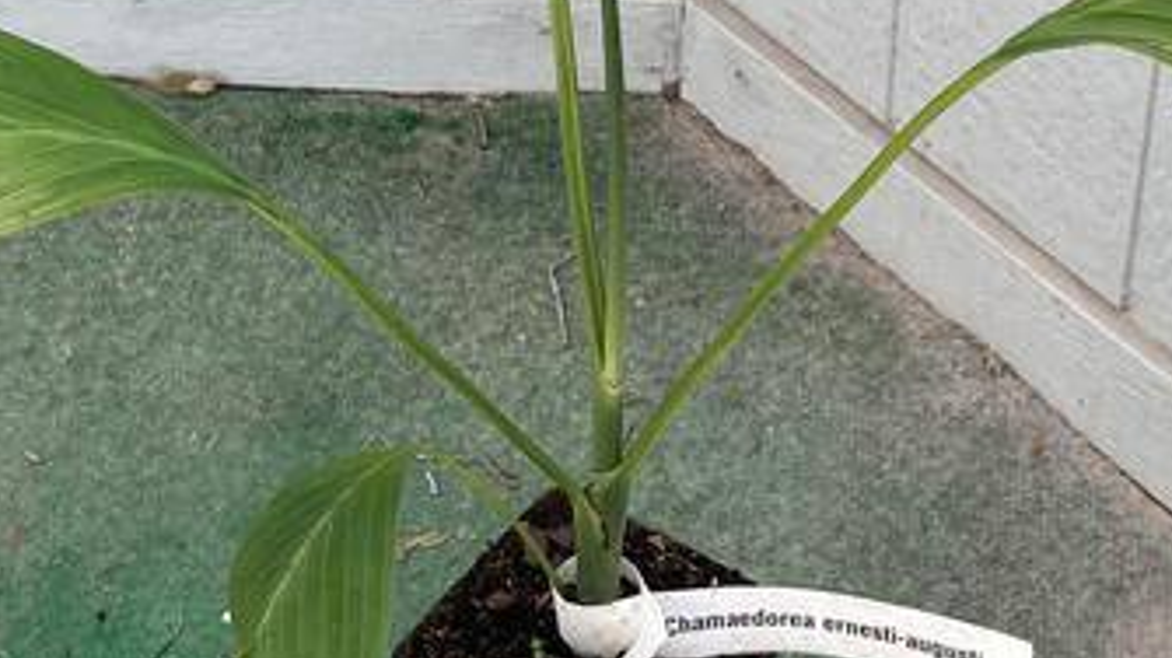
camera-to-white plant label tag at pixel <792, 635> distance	1.07 m.
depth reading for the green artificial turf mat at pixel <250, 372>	1.82 m.
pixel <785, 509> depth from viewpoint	1.75 m.
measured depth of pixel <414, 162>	1.93 m.
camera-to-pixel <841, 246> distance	1.89 m.
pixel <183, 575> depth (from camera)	1.71 m.
